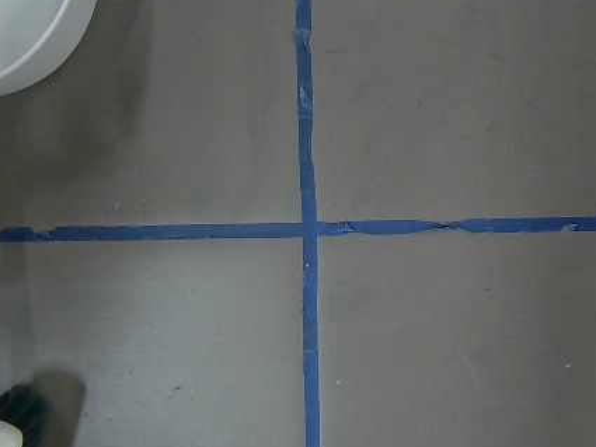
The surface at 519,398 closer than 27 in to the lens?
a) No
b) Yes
b) Yes
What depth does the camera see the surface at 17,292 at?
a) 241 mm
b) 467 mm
b) 467 mm
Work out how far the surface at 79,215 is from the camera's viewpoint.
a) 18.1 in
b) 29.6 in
a) 18.1 in
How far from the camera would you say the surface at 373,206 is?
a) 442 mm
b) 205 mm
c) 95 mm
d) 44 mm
a) 442 mm
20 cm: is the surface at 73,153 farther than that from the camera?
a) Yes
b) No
a) Yes
